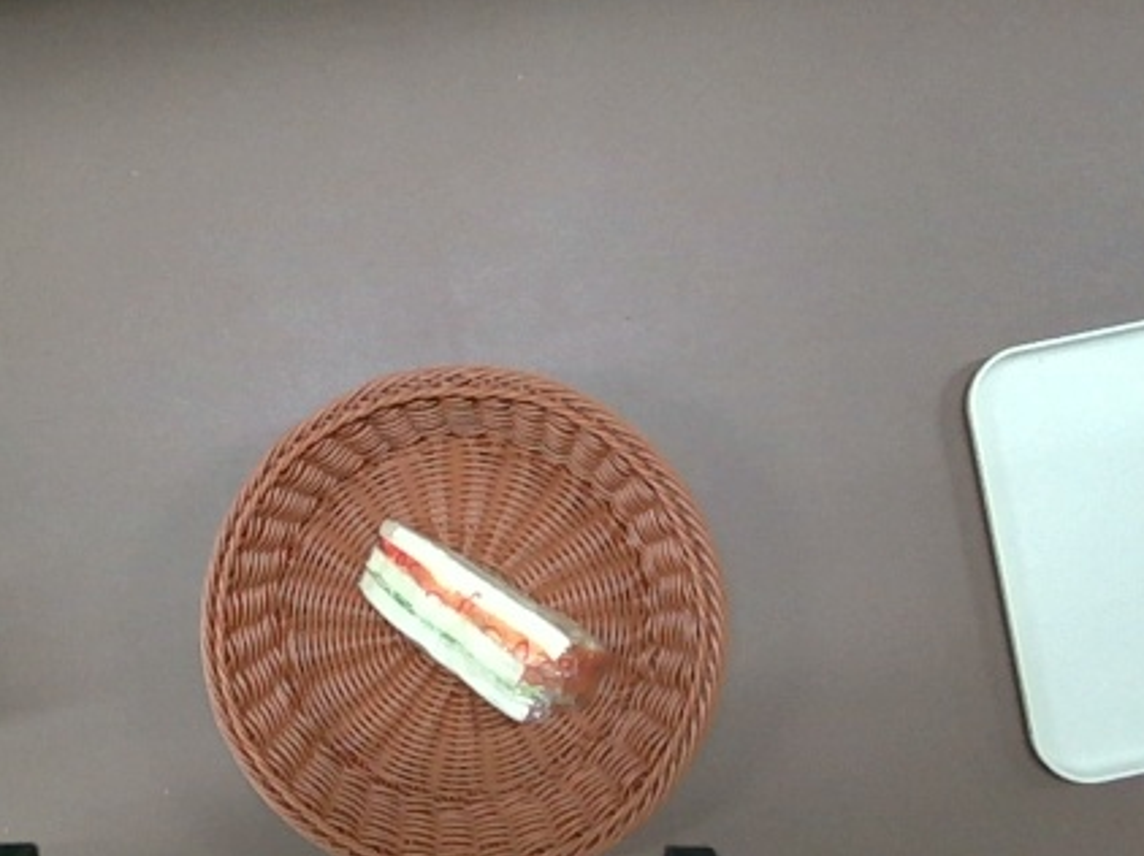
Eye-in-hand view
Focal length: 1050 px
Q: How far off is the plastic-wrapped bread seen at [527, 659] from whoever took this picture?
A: Maybe 52 cm.
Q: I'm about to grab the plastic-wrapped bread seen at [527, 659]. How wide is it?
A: About 5 cm.
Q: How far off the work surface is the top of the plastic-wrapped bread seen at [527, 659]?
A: Its top is 12 cm up.
